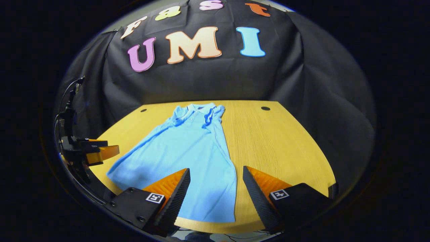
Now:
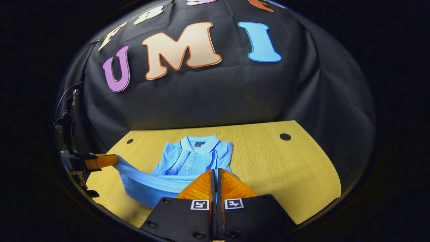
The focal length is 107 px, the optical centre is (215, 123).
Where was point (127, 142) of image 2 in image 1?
[140, 111]
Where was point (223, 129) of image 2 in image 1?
[219, 101]
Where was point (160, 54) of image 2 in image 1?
[179, 47]
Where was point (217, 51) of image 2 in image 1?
[219, 48]
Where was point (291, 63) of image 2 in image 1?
[273, 58]
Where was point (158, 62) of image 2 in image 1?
[178, 52]
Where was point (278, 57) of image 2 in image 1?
[263, 53]
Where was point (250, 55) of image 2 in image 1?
[241, 51]
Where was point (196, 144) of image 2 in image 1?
[198, 108]
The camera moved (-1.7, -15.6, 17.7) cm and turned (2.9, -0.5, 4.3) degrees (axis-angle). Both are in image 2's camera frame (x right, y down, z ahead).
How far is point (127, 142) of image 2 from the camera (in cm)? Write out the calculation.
In image 1: (140, 111)
Lens distortion: too large to triangulate
Estimated depth ≈ 46.7 cm
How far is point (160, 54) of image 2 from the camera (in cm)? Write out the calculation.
In image 1: (179, 47)
Lens distortion: too large to triangulate
Estimated depth ≈ 33.6 cm
